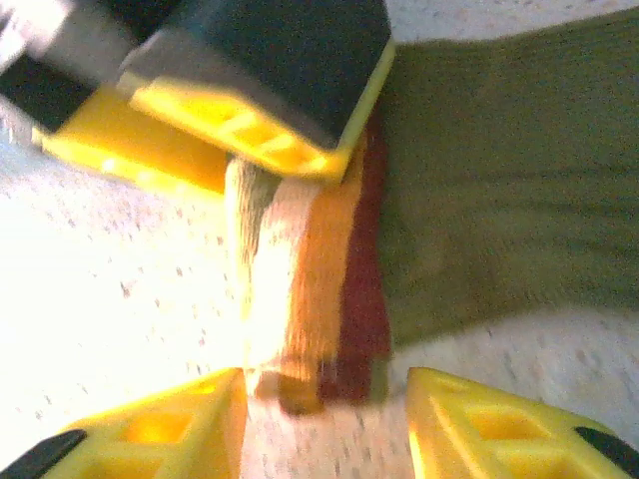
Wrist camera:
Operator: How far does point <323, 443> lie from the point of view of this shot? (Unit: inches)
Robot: Point <323, 443> sits about 4.3 in away.
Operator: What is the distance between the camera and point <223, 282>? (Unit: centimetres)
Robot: It's roughly 13.9 cm from the lens.
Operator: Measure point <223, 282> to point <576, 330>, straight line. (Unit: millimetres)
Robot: Looks like 108 mm.
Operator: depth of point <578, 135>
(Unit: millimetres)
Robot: About 105 mm from the camera.
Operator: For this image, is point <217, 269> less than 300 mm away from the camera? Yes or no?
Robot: Yes
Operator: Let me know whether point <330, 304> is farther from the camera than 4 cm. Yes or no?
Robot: Yes
